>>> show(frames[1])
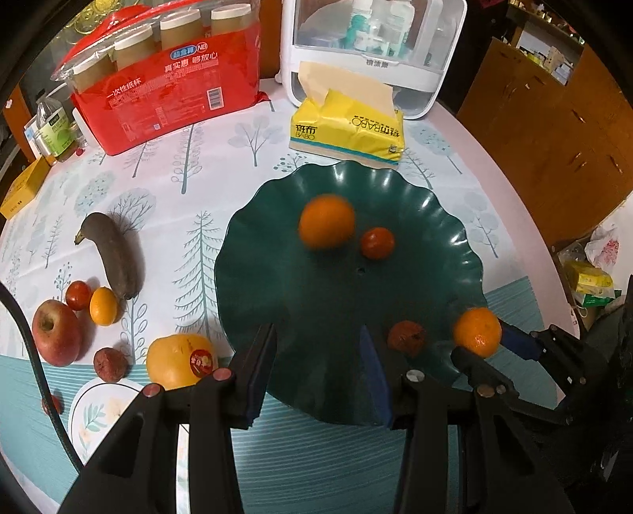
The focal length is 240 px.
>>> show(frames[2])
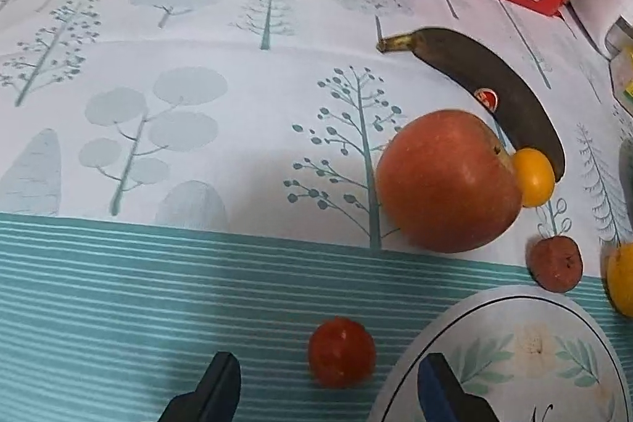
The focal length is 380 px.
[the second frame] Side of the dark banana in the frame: right.
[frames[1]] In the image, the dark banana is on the left.
